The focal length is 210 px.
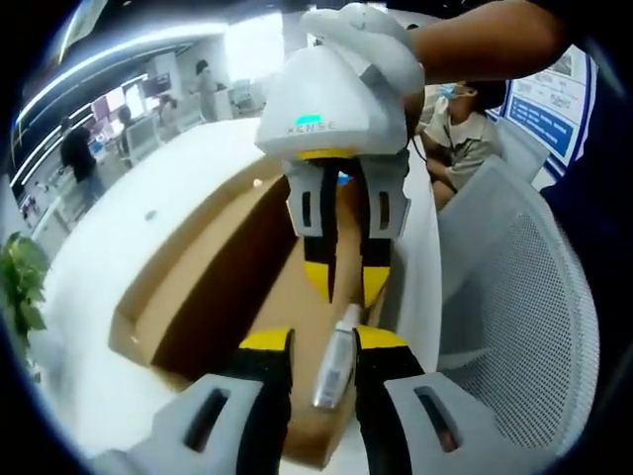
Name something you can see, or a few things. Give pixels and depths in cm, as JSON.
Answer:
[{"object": "tube", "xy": [334, 359], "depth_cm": 16.6}]

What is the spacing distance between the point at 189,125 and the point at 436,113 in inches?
119.93

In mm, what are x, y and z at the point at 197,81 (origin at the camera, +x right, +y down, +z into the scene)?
(-2043, -2475, 2196)

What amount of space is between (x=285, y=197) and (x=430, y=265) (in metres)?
0.228

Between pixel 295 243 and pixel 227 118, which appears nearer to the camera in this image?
pixel 295 243

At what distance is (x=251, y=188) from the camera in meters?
0.338

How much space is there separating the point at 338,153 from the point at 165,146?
3.663ft

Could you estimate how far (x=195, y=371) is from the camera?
144mm

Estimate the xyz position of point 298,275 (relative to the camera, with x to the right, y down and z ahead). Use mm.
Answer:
(-33, 52, 263)

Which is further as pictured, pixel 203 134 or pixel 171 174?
pixel 203 134

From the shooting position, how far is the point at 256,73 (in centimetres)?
348.3

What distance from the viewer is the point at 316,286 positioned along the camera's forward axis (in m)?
0.174

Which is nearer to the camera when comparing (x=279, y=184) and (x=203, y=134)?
(x=279, y=184)

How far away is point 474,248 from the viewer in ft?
0.799

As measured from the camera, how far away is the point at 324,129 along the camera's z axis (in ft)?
0.224

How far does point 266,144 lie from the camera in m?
0.078

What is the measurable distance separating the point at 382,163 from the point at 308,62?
80 mm

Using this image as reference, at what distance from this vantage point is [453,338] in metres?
0.200
